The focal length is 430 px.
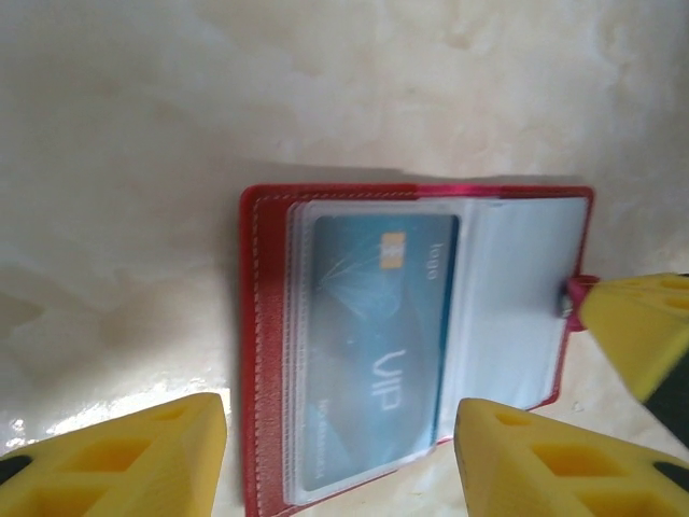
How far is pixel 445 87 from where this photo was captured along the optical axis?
0.452ft

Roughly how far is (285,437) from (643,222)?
0.217 metres

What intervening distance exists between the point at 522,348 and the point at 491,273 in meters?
0.046

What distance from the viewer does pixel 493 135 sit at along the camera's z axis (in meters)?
0.153

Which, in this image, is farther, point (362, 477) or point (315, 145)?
point (362, 477)

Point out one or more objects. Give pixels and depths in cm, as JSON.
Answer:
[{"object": "open wallet", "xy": [501, 312], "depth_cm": 16.4}]

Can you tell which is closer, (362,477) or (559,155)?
(362,477)

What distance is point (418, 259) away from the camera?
0.133m

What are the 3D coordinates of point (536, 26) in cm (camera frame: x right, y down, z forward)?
(7.3, -8.6, 15.3)

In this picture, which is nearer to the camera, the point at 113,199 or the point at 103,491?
the point at 103,491

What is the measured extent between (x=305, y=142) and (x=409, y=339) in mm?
70

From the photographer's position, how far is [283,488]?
0.421ft

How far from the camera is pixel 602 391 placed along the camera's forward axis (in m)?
0.241

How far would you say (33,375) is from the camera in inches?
3.76

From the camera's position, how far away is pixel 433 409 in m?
0.151

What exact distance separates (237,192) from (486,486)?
0.284 feet

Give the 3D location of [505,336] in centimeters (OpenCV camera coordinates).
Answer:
(6.7, 3.0, 16.9)

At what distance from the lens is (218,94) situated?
0.338 ft
